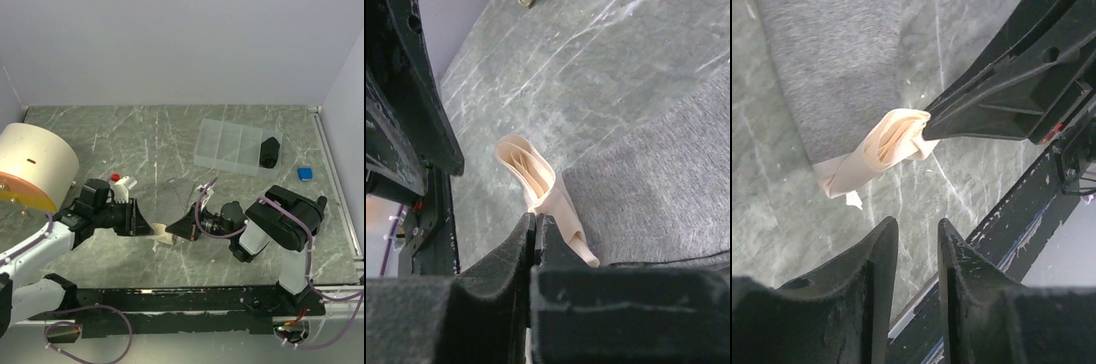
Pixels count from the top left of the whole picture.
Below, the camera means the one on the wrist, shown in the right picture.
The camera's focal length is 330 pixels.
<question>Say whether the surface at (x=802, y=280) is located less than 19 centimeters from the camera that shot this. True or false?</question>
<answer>true</answer>
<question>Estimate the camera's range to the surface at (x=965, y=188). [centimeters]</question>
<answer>roughly 31.5 centimeters</answer>
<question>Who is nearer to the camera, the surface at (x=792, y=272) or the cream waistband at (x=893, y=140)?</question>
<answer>the cream waistband at (x=893, y=140)</answer>
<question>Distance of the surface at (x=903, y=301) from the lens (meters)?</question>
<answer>roughly 0.281 meters</answer>
